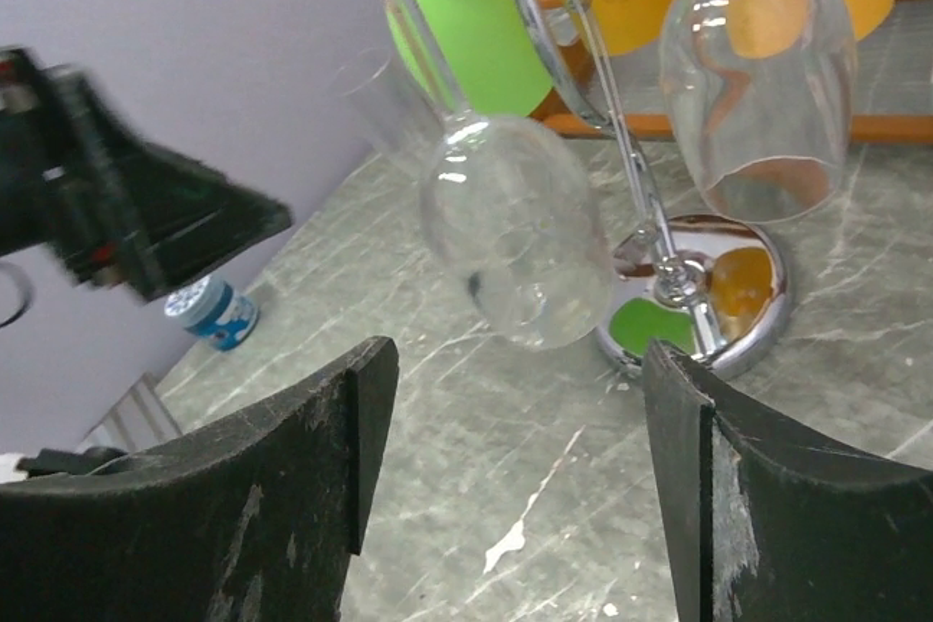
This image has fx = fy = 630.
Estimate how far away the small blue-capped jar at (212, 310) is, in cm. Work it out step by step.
Physical size ~ 6.0 cm
Opposite edges: (195, 335), (229, 287)
Size in pixels = sqrt((229 - 195)**2 + (335 - 287)**2) = 59 px
Distance from the camera = focal length * physical size / size in pixels = 630 * 6.0 / 59 = 64.1 cm
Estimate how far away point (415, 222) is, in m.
0.671
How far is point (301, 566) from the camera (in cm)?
9.1
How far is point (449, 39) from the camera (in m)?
0.346
